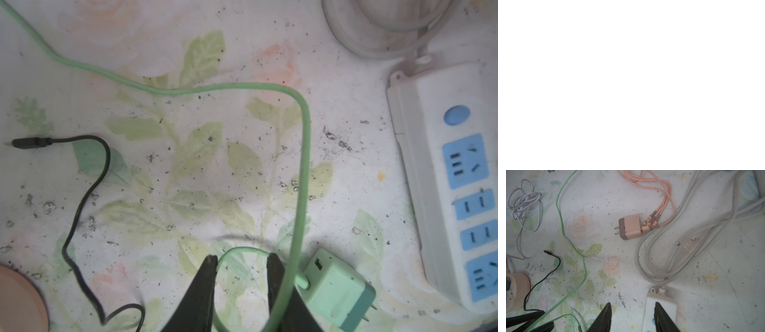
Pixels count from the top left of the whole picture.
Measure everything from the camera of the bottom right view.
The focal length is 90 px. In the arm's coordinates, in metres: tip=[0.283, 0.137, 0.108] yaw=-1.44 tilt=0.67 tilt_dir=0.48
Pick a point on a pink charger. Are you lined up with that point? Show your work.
Pink charger: at (630, 227)
Going straight down, the gripper lands at: (644, 288)
Error right in the picture ≈ -0.021 m
Error up in the picture ≈ 0.119 m
Picture right, in the arm's axes = (cos(yaw), sin(yaw)) = (cos(-1.44), sin(-1.44)) = (0.130, -0.991)
Picture up, in the arm's axes = (-sin(yaw), cos(yaw)) = (0.991, 0.130)
Move = error right × picture right + error up × picture up = -0.021 × (0.130, -0.991) + 0.119 × (0.991, 0.130) = (0.115, 0.036) m
New position = tip + move = (0.283, 0.137) + (0.115, 0.036) = (0.398, 0.173) m
Length of the move = √(0.115² + 0.036²) = 0.121 m
Lined up (within 0.02 m)? 0.121 ≥ 0.02, so no
